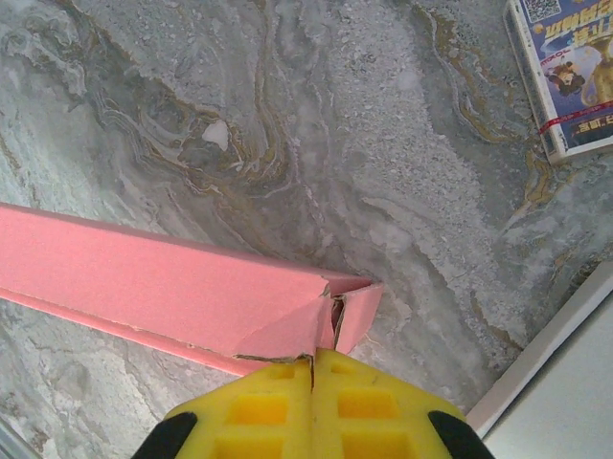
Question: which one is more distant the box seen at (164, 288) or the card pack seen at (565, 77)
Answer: card pack

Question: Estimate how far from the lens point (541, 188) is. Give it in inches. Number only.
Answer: 7.8

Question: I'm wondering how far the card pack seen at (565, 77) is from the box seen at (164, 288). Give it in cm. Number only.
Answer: 20.3

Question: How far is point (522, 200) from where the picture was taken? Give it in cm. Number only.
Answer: 20.1

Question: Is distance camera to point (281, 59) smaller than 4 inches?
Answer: No

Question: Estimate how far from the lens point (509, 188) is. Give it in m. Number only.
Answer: 0.203

